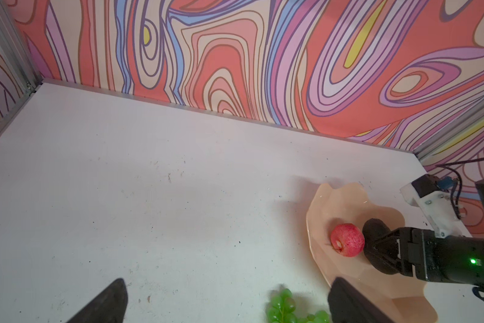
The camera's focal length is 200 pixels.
**Does shifting the gripper rightward move it toward the glossy peach scalloped bowl at (395, 293)?**
yes

**As the frame is displayed, does the small red apple sit down or up from the glossy peach scalloped bowl at (395, 293)?**
up

**Is moving the gripper left a move toward the small red apple?**
no

